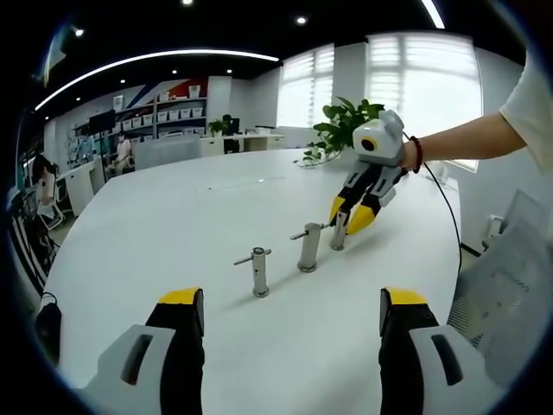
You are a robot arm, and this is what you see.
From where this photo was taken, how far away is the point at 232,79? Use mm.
Approximately 4174 millimetres.
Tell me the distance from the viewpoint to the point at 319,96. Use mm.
Approximately 2867 millimetres.
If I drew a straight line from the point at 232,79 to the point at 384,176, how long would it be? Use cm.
Approximately 578.2 centimetres.
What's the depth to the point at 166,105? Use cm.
Approximately 341.7 centimetres.
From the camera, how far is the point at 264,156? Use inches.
Approximately 38.7 inches.
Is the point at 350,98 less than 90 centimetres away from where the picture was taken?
No.
